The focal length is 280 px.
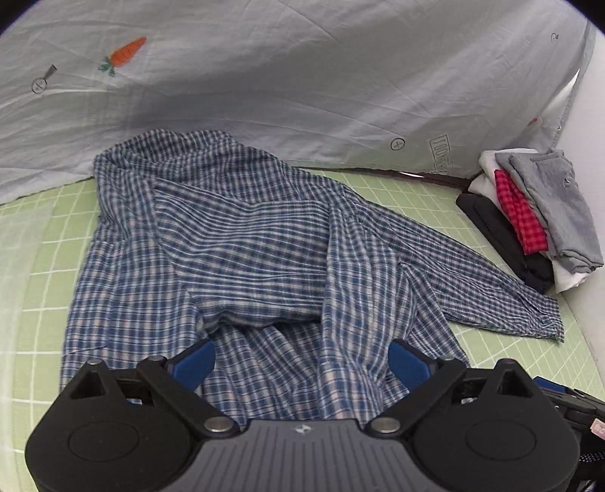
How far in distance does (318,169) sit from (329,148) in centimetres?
4.1

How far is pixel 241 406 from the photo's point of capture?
0.193 metres

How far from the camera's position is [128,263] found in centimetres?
22.2

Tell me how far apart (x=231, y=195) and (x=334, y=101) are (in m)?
0.215

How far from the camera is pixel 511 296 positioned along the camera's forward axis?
37.6 centimetres

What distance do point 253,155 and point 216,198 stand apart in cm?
8.2

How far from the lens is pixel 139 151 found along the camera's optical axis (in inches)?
12.79

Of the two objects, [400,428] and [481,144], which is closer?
[400,428]

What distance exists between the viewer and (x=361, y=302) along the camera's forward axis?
0.752 ft

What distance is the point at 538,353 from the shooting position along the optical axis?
325 millimetres

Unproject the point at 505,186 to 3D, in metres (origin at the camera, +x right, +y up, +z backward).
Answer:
(0.394, 0.180, -0.426)

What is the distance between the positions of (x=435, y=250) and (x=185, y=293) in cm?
33.8

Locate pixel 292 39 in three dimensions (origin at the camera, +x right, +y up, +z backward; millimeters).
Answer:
(-13, 309, -268)

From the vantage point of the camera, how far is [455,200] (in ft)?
1.738

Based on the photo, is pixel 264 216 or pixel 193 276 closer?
pixel 193 276

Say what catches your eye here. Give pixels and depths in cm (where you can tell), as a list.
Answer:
- blue plaid shirt (242, 246): 26.9 cm
- green grid mat (34, 242)

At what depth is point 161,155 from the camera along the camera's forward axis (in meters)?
0.339

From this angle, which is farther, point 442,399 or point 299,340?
point 299,340
